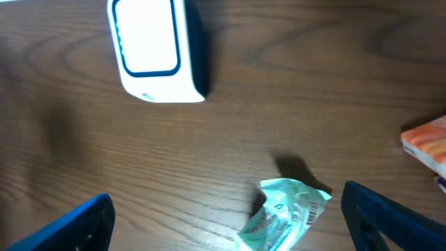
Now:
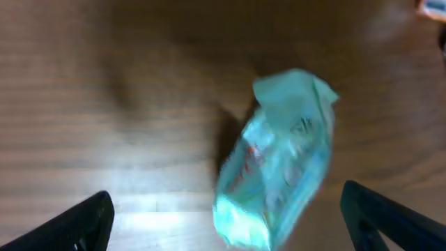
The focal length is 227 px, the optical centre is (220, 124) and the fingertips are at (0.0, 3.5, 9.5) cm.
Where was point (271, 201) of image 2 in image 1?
[266, 245]
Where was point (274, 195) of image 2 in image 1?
[268, 243]
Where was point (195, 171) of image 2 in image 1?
[237, 218]
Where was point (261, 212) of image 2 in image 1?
[256, 249]
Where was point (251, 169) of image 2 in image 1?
[263, 225]
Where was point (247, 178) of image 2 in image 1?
[259, 229]
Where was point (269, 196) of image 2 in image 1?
[266, 242]
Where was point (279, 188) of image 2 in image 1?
[269, 239]
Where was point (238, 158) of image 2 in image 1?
[258, 217]
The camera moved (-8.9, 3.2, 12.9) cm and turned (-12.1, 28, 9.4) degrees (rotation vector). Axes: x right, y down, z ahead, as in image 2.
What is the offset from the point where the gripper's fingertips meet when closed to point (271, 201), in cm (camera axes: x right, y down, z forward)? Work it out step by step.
Match in image 1: (266, 245)
Lens distortion: small
Corrected for the turn = (266, 245) rotated by (12.1, -28, -9.4) degrees = (168, 189)
Disparity in x = 168 - 271 = -103 px
Pixels from centre = 168 - 220 = -52 px
Depth = (focal length · move right - pixels from centre · move ahead) / disparity = (227 · (-8.9) - (-52) · 12.9) / (-103) = (-2020.3 - (-670.8)) / (-103) = -1349.5 / (-103) = 13.1 cm
Right of the camera = (x - centre x) · depth / focal length = (271 - 220) · 13.1 / 227 = 2.9 cm
Down from the camera = (y - centre y) · depth / focal length = (201 - 124) · 13.1 / 227 = 4.4 cm
Offset = (right, down, depth) - fingertips = (2.9, 4.4, 13.1) - (0.0, 3.5, 9.5) = (2.9, 0.9, 3.6) cm
Would the fingertips close on that exact spot? no
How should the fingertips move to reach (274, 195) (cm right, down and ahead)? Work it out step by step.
Match in image 1: (268, 243)
Lens distortion: small
Corrected for the turn = (268, 243) rotated by (12.1, -28, -9.4) degrees = (169, 187)
Disparity in x = 169 - 274 = -105 px
Pixels from centre = 169 - 220 = -51 px
Depth = (focal length · move right - pixels from centre · move ahead) / disparity = (227 · (-8.9) - (-51) · 12.9) / (-105) = (-2020.3 - (-657.9)) / (-105) = -1362.4 / (-105) = 13.0 cm
Right of the camera = (x - centre x) · depth / focal length = (274 - 220) · 13.0 / 227 = 3.1 cm
Down from the camera = (y - centre y) · depth / focal length = (195 - 124) · 13.0 / 227 = 4.1 cm
Offset = (right, down, depth) - fingertips = (3.1, 4.1, 13.0) - (0.0, 3.5, 9.5) = (3.1, 0.6, 3.5) cm
Would the fingertips close on that exact spot? no
